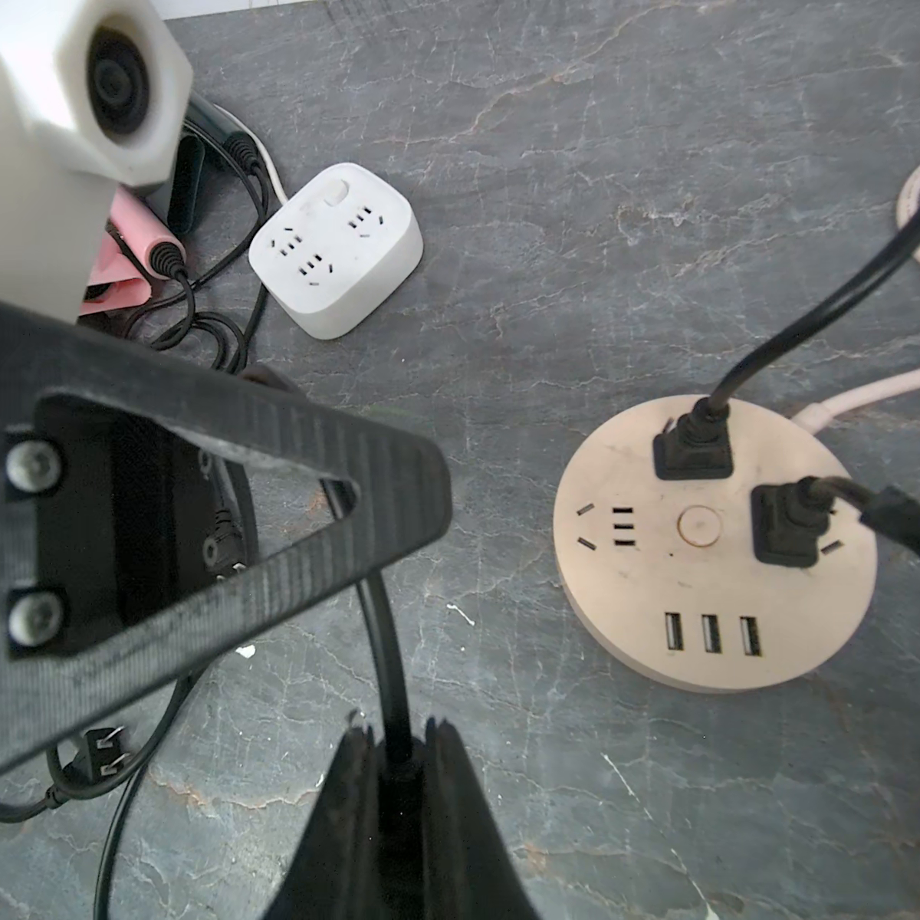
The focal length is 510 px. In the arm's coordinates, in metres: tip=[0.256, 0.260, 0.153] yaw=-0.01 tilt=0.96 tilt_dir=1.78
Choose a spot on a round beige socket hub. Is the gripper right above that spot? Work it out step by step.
Round beige socket hub: at (714, 621)
Where the gripper would land: (402, 751)
Error right in the picture ≈ 0.082 m
Error up in the picture ≈ 0.038 m
Picture right, in the arm's axes = (cos(yaw), sin(yaw)) = (cos(-0.01), sin(-0.01)) = (1.000, -0.010)
Picture up, in the arm's axes = (-sin(yaw), cos(yaw)) = (0.010, 1.000)
Move = error right * picture right + error up * picture up = 0.082 * (1.000, -0.010) + 0.038 * (0.010, 1.000) = (0.082, 0.037) m
New position = tip + move = (0.256, 0.260) + (0.082, 0.037) = (0.338, 0.297) m
Length of the move = sqrt(0.082^2 + 0.037^2) = 0.090 m
Lined up (within 0.02 m)? 0.090 >= 0.02, so no
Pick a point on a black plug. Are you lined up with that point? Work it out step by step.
Black plug: at (693, 445)
Where the gripper would land: (402, 751)
Error right in the picture ≈ 0.083 m
Error up in the picture ≈ 0.092 m
Picture right, in the arm's axes = (cos(yaw), sin(yaw)) = (cos(-0.01), sin(-0.01)) = (1.000, -0.010)
Picture up, in the arm's axes = (-sin(yaw), cos(yaw)) = (0.010, 1.000)
Move = error right * picture right + error up * picture up = 0.083 * (1.000, -0.010) + 0.092 * (0.010, 1.000) = (0.084, 0.091) m
New position = tip + move = (0.256, 0.260) + (0.084, 0.091) = (0.340, 0.351) m
Length of the move = sqrt(0.084^2 + 0.091^2) = 0.124 m
Lined up (within 0.02 m)? 0.124 >= 0.02, so no
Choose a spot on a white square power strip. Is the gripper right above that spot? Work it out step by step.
White square power strip: at (335, 251)
Where the gripper would land: (402, 751)
Error right in the picture ≈ -0.079 m
Error up in the picture ≈ 0.252 m
Picture right, in the arm's axes = (cos(yaw), sin(yaw)) = (cos(-0.01), sin(-0.01)) = (1.000, -0.010)
Picture up, in the arm's axes = (-sin(yaw), cos(yaw)) = (0.010, 1.000)
Move = error right * picture right + error up * picture up = -0.079 * (1.000, -0.010) + 0.252 * (0.010, 1.000) = (-0.076, 0.253) m
New position = tip + move = (0.256, 0.260) + (-0.076, 0.253) = (0.180, 0.513) m
Length of the move = sqrt((-0.076)^2 + 0.253^2) = 0.264 m
Lined up (within 0.02 m)? 0.264 >= 0.02, so no
